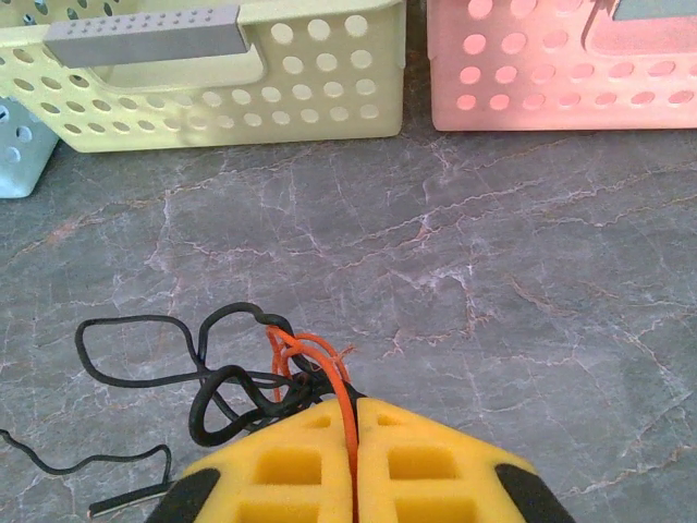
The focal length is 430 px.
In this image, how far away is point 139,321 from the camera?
19.9cm

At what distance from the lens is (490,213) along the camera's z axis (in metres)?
0.196

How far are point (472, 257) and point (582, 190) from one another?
6.1 cm

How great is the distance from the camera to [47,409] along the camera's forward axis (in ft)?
0.611

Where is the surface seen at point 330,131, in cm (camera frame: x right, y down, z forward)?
(-1.2, -6.5, 21.9)

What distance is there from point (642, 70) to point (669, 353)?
110mm

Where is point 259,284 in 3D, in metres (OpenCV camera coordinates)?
(-0.043, 0.012, 0.198)

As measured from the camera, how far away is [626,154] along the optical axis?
0.199 metres

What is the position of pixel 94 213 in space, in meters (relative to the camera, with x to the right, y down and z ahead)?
(-0.143, -0.025, 0.234)

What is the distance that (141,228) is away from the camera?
22.4 cm

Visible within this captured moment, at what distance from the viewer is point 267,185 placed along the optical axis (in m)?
0.223

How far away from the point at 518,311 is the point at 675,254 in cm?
6.9

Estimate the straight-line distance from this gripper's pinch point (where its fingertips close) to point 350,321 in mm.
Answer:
90

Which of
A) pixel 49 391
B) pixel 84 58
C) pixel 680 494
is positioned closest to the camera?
pixel 680 494

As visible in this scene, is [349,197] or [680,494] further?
[349,197]

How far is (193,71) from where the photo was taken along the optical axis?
182 mm

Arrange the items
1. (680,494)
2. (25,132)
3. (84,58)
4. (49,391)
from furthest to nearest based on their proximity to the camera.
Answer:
(25,132), (49,391), (84,58), (680,494)

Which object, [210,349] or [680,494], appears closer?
[680,494]

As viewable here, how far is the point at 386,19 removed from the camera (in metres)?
0.154

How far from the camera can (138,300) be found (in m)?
0.204

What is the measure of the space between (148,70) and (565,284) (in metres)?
0.202

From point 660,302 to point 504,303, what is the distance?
0.059 m

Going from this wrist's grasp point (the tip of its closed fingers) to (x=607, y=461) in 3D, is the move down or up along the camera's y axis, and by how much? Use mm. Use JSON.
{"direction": "down", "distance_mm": 35}

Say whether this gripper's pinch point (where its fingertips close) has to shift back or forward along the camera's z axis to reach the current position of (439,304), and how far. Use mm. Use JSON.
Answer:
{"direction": "forward", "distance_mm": 87}

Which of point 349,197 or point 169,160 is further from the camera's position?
point 169,160

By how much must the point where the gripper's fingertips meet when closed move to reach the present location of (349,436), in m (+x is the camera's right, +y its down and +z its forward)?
(-0.001, -0.004, -0.020)

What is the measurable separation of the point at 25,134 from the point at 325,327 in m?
0.206
